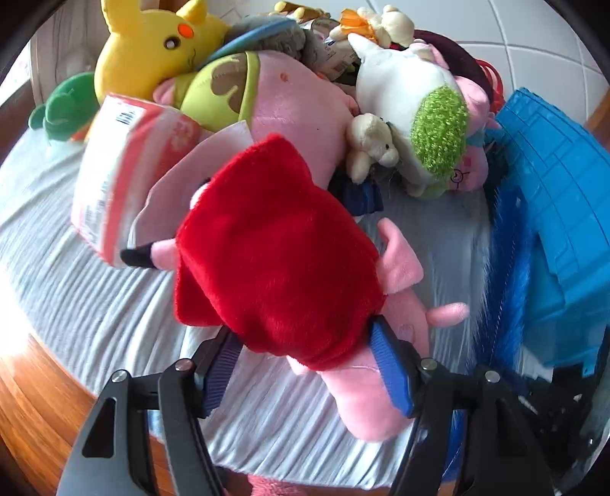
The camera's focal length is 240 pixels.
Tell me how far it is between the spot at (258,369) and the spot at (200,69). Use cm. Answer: around 28.2 centimeters
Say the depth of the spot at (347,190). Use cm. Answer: around 20.3 centimeters
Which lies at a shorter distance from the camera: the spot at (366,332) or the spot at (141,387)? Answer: the spot at (141,387)
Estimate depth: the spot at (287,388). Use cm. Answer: around 15.4 centimeters
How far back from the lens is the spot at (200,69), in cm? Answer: around 16.2 centimeters
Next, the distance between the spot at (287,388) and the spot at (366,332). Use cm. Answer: around 8.2 centimeters
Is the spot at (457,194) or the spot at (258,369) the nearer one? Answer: the spot at (258,369)
